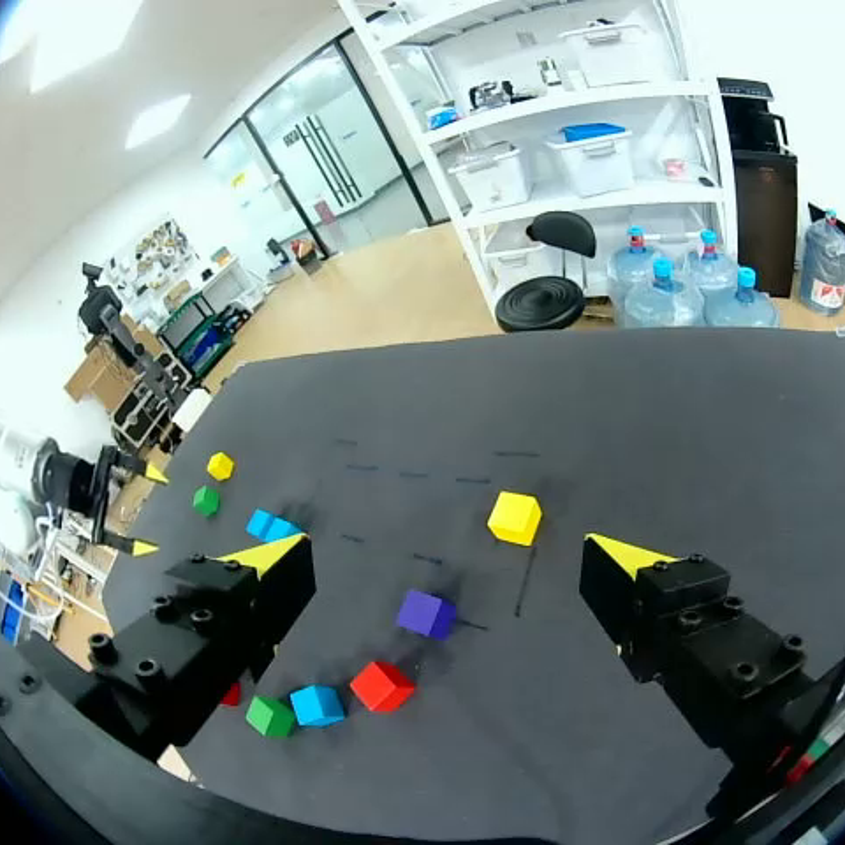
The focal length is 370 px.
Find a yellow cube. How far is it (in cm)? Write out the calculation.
Location: (516, 511)
Opposite edges: (494, 509), (537, 525)
Span in the image = √((537 - 494)² + (525 - 509)²) = 46 px
Actual span ≈ 3.6 cm
Depth = focal length · actual span / span in the image = 370 · 3.6 / 46 = 29.0 cm
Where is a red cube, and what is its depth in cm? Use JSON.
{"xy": [381, 685], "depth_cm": 21.0}
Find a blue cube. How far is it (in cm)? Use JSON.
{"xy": [317, 705], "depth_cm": 20.7}
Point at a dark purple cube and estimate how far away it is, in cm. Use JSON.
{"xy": [426, 615], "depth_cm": 24.0}
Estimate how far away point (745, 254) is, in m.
1.105
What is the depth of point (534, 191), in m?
1.381
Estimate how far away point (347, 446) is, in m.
0.453
